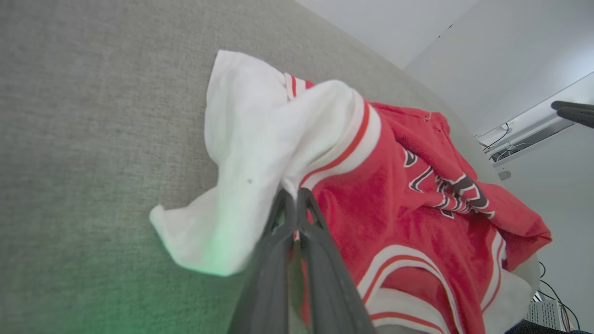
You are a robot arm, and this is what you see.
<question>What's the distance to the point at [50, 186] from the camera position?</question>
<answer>~8.2 cm</answer>
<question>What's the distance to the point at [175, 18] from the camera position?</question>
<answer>~16.0 cm</answer>
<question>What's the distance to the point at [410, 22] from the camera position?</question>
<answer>~62.7 cm</answer>
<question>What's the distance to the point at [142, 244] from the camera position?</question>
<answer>~9.0 cm</answer>
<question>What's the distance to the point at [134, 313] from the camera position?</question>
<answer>~8.1 cm</answer>
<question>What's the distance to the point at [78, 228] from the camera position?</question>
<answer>~8.1 cm</answer>
